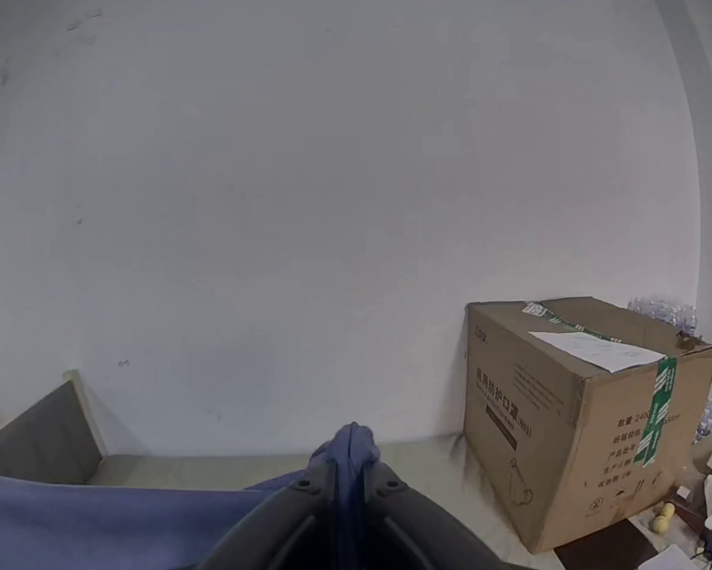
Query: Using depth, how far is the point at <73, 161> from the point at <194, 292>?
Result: About 741 mm.
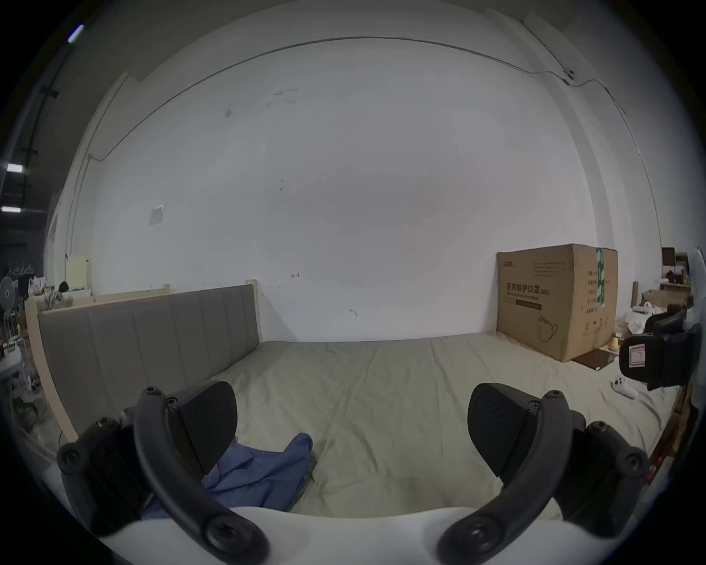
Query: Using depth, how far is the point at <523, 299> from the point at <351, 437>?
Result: About 1056 mm.
